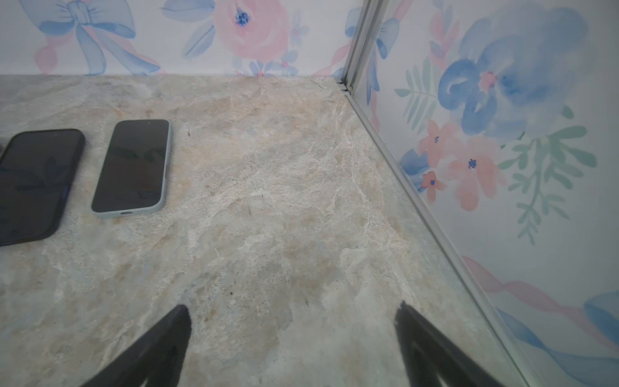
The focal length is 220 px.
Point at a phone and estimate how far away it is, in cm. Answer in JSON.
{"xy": [130, 191], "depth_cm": 25.5}
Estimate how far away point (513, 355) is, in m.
0.234
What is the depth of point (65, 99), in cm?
34.0
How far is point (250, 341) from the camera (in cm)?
20.2
